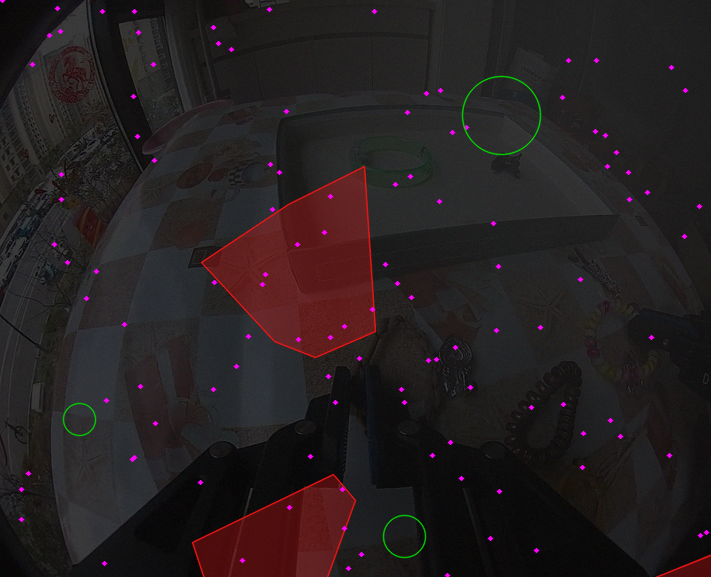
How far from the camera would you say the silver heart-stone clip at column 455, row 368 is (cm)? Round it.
Estimated at 13 centimeters.
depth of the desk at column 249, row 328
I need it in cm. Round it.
The desk at column 249, row 328 sits about 15 centimeters away.
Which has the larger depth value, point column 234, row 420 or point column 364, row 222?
That would be point column 364, row 222.
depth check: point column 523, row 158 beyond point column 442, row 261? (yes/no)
Yes.
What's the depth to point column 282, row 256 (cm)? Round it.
17 centimeters or so.
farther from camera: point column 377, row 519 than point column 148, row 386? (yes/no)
No.
